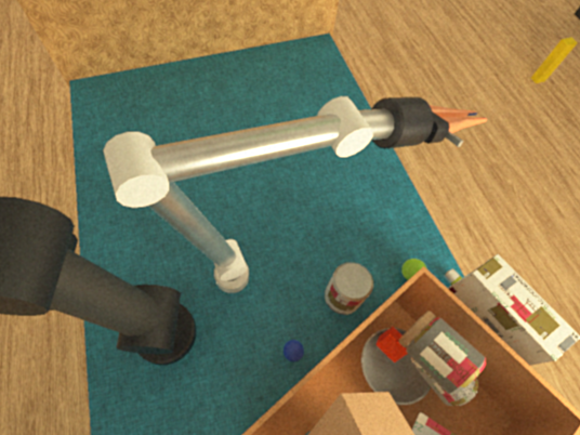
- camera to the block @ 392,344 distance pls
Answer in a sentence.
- The scene depth at the block @ 392,344 is 0.686 m.
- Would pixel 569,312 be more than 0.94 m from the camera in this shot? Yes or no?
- Yes.
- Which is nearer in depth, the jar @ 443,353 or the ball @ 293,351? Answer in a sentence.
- Of the jar @ 443,353 and the ball @ 293,351, the shallower in depth is the jar.
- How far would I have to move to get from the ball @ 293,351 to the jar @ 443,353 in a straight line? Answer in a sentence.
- Going straight from the ball @ 293,351 to the jar @ 443,353 covers 0.259 m.
